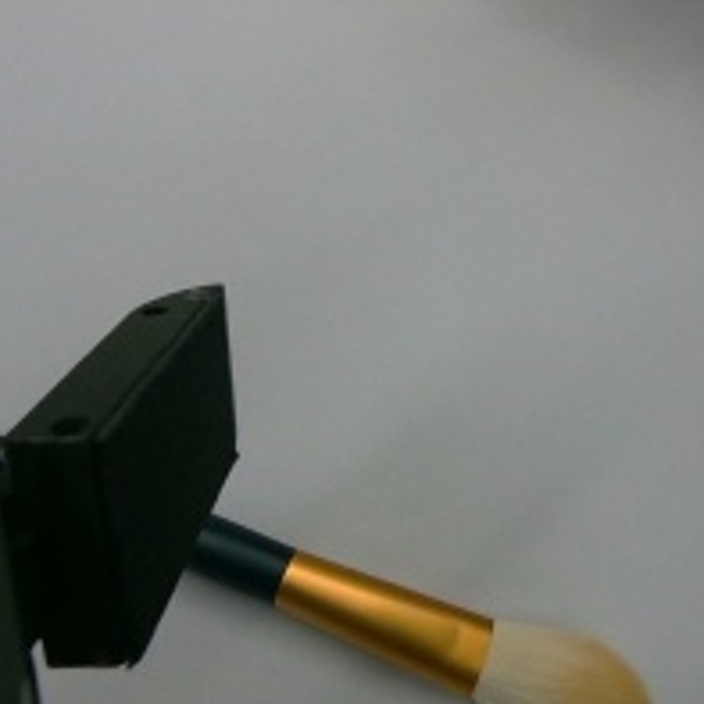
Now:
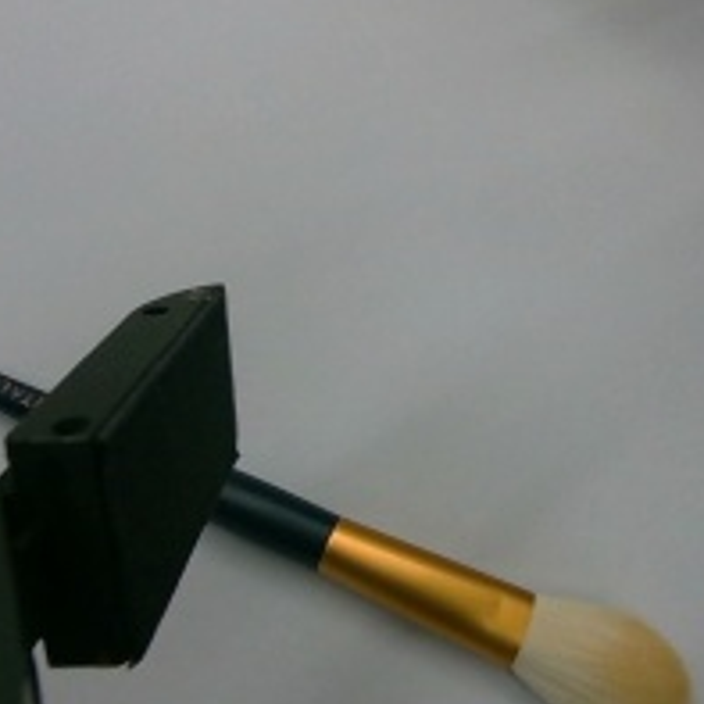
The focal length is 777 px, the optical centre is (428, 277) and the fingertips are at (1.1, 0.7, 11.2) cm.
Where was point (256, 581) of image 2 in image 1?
[211, 619]
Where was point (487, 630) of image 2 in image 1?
[448, 660]
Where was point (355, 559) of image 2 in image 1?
[311, 592]
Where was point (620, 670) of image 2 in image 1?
[577, 694]
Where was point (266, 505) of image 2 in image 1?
[222, 541]
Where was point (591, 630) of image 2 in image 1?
[549, 655]
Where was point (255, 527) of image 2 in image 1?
[210, 563]
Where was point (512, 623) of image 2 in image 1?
[472, 652]
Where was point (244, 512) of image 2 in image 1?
[201, 549]
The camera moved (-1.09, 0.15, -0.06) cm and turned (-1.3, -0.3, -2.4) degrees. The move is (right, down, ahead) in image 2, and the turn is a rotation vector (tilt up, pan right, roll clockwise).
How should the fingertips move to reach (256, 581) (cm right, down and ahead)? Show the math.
Same point in image 1: (211, 619)
Lens distortion: small
Corrected for the turn = (211, 619) rotated by (1.3, 0.3, 2.4) degrees = (204, 589)
Disparity in x = 204 - 256 = -52 px
Pixels from centre = 204 - 428 = -224 px
Depth = (focal length * move right - pixels from centre * move ahead) / disparity = (777 * (-1.09) - (-224) * (-0.06)) / (-52) = (-846.93 - 13.44) / (-52) = -860.37 / (-52) = 16.5 cm
Right of the camera = (x - centre x) * depth / focal length = (256 - 428) * 16.5 / 777 = -3.7 cm
Down from the camera = (y - centre y) * depth / focal length = (581 - 277) * 16.5 / 777 = 6.5 cm
Offset = (right, down, depth) - fingertips = (-3.7, 6.5, 16.5) - (1.1, 0.7, 11.2) = (-4.8, 5.8, 5.3) cm
Between the fingers? no
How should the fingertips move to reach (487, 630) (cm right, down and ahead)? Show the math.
Same point in image 1: (448, 660)
Lens distortion: small
Corrected for the turn = (448, 660) rotated by (1.3, 0.3, 2.4) degrees = (436, 639)
Disparity in x = 436 - 487 = -51 px
Pixels from centre = 436 - 428 = 8 px
Depth = (focal length * move right - pixels from centre * move ahead) / disparity = (777 * (-1.09) - 8 * (-0.06)) / (-51) = (-846.93 - (-0.48)) / (-51) = -846.45 / (-51) = 16.6 cm
Right of the camera = (x - centre x) * depth / focal length = (487 - 428) * 16.6 / 777 = 1.3 cm
Down from the camera = (y - centre y) * depth / focal length = (630 - 277) * 16.6 / 777 = 7.5 cm
Offset = (right, down, depth) - fingertips = (1.3, 7.5, 16.6) - (1.1, 0.7, 11.2) = (0.2, 6.8, 5.4) cm
Between the fingers? no
